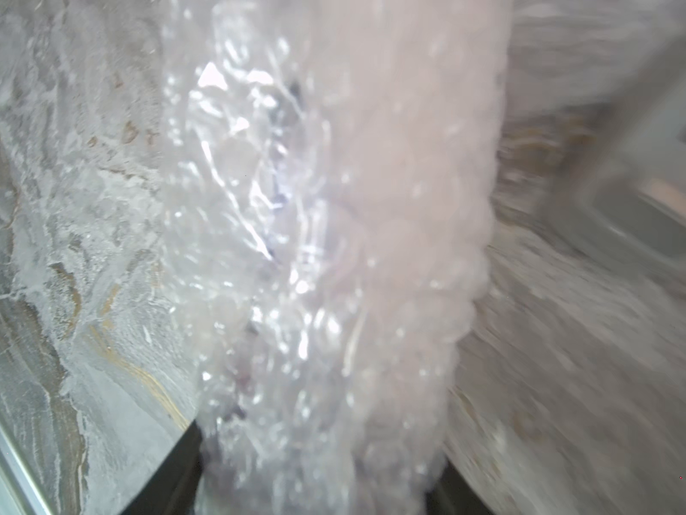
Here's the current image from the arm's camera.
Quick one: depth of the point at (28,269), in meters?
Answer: about 0.190 meters
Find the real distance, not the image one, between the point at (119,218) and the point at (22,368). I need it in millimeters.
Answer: about 126 millimeters
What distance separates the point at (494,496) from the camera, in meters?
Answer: about 0.156 meters
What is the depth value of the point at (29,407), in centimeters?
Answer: about 18.0 centimeters
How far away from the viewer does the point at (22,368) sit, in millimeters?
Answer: about 183 millimeters
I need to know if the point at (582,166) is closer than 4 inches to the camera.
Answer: no
